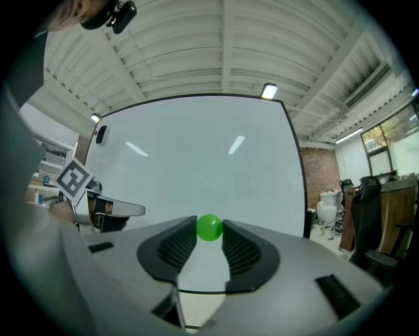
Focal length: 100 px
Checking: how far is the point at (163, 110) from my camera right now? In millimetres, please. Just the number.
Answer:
418
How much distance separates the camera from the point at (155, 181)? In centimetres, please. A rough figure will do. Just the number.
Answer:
34
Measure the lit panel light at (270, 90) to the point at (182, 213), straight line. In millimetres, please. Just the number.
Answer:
1676
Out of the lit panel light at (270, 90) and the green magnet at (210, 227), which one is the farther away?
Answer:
lit panel light
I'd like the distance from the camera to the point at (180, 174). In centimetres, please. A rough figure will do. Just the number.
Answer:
34
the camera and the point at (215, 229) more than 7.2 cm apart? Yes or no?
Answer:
Yes.
